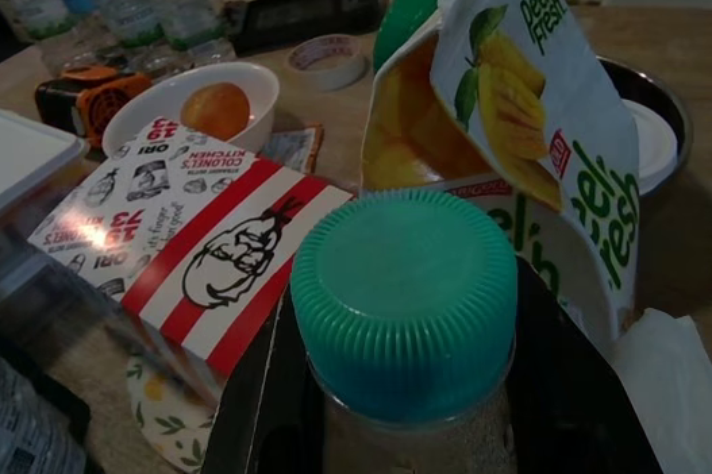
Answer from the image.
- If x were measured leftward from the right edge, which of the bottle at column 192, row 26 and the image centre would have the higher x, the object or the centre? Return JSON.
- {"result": "the object"}
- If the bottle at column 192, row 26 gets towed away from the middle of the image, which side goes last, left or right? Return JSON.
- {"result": "right"}
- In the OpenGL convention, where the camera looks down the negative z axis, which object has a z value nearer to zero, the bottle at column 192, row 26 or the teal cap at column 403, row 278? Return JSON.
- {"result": "the teal cap"}
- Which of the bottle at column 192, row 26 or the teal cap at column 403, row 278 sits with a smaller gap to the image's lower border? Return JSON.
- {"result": "the teal cap"}
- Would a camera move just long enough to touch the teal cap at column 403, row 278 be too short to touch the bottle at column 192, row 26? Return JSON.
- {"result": "yes"}
